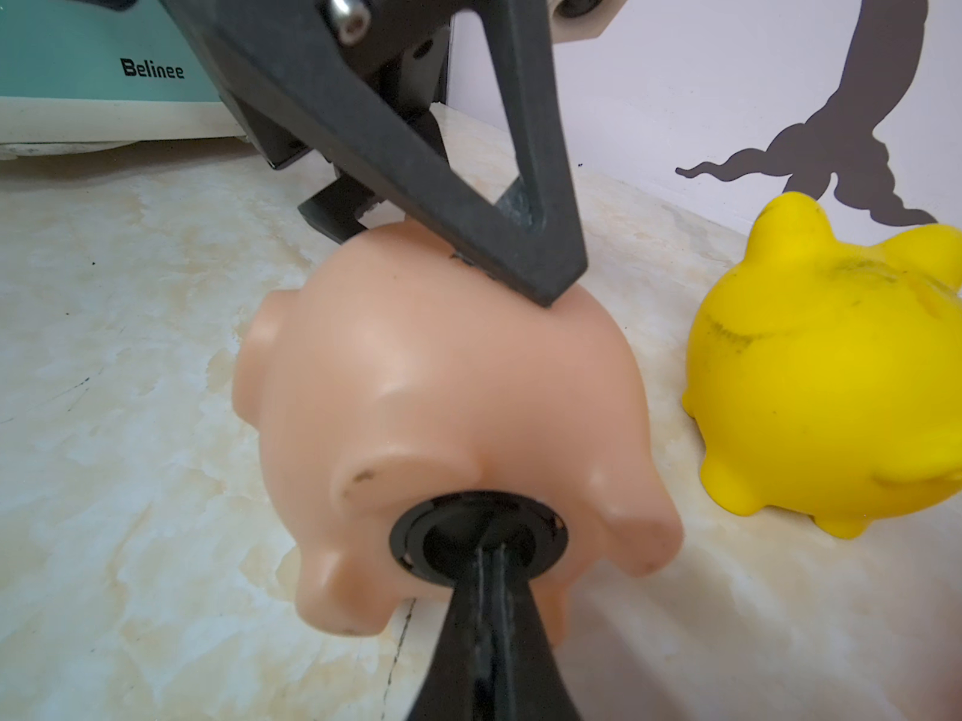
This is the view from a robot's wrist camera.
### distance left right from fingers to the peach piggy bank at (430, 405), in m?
Left by 0.013 meters.

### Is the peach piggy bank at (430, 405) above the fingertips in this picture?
Yes.

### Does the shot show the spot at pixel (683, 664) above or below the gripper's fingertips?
Below.

